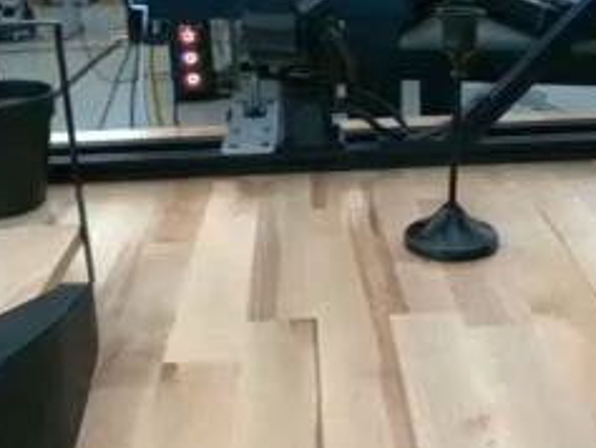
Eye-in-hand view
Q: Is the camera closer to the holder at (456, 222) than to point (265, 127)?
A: yes
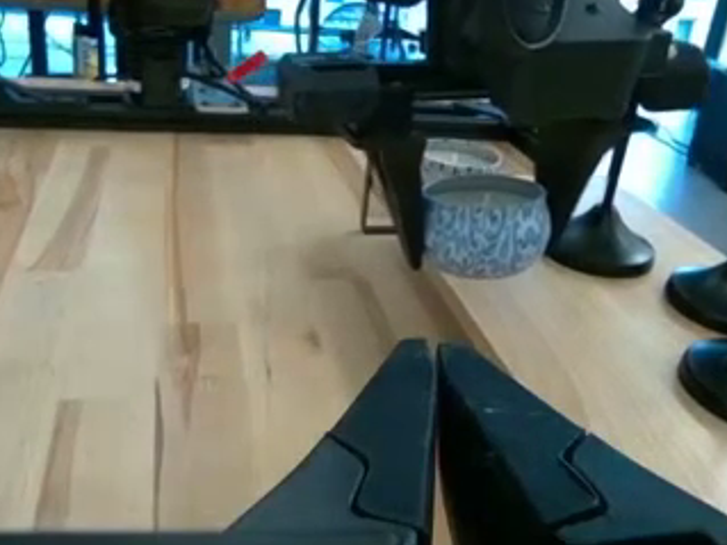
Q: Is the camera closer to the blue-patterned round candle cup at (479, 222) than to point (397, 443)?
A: no
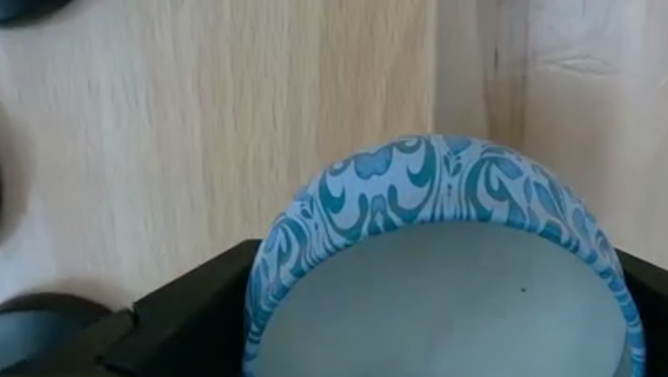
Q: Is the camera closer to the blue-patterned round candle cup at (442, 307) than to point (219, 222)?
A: yes
